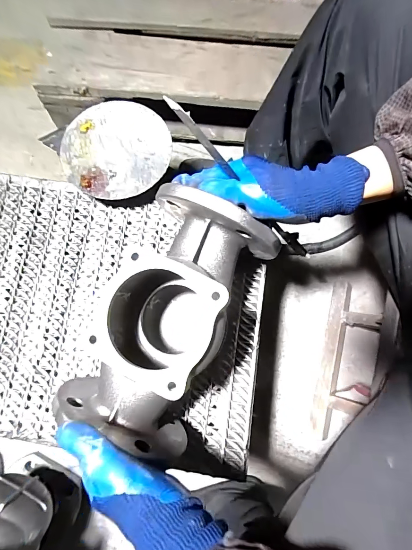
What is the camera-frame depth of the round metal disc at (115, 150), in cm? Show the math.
Edge pixels: (60, 150), (172, 150)
Physical size parallel to the image plane ~ 17.3 cm
Size in the image = 172 - 60 = 112 px
Focal length ~ 310 px
Distance = focal length * physical size / size in the image = 310 * 17.3 / 112 = 47.9 cm
